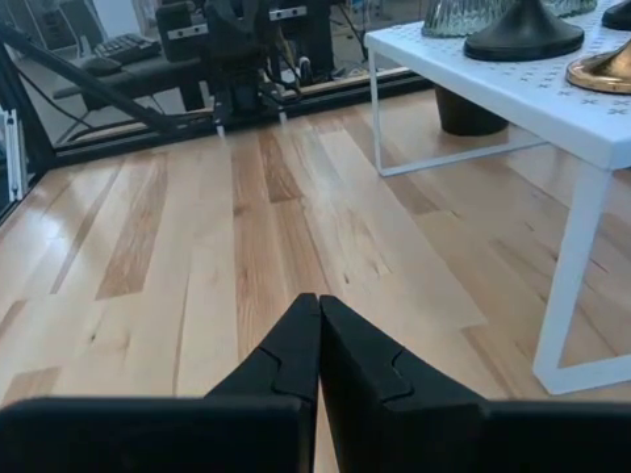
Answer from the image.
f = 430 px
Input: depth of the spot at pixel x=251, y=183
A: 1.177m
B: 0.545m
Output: B
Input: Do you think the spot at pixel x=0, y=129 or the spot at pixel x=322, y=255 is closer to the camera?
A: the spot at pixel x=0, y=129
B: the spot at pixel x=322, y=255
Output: B
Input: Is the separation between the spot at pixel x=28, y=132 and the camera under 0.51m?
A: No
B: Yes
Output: A
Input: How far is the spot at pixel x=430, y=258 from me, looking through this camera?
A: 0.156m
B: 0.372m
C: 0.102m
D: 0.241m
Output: B
